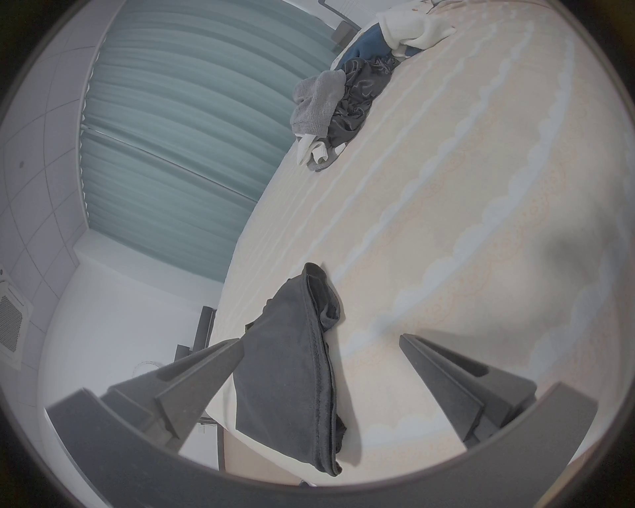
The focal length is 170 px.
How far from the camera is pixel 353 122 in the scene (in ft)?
0.871

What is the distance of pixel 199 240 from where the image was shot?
193.2 cm

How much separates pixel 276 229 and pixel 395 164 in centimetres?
37.5

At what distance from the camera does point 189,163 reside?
1290mm

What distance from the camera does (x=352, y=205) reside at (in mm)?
211

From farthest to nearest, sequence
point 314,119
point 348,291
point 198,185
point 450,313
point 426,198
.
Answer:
1. point 198,185
2. point 314,119
3. point 348,291
4. point 426,198
5. point 450,313

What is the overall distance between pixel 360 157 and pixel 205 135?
5.436ft

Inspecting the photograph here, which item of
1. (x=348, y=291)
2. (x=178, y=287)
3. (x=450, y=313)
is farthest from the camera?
(x=178, y=287)

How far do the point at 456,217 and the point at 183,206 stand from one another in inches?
87.59

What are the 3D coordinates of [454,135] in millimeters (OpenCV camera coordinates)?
(126, -109, 111)

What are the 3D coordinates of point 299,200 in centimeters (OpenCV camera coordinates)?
(-4.1, -12.5, 39.2)

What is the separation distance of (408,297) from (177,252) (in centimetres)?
274.2

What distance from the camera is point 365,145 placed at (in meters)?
0.236

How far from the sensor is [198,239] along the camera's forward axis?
192.4 centimetres

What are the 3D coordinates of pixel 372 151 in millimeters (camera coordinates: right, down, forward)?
(78, -144, 215)

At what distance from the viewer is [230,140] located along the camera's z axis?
48.87 inches

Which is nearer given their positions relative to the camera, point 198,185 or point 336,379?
point 336,379

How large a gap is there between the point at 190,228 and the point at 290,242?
6.853ft

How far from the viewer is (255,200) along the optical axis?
5.569 feet

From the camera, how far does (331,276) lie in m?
0.196

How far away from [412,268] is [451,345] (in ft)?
0.195

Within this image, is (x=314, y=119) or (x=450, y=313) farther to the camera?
(x=314, y=119)
